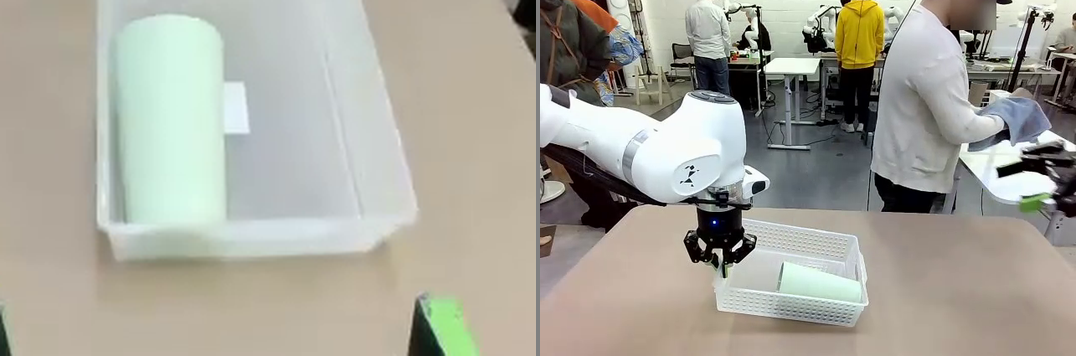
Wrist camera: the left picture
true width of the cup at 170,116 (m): 0.072
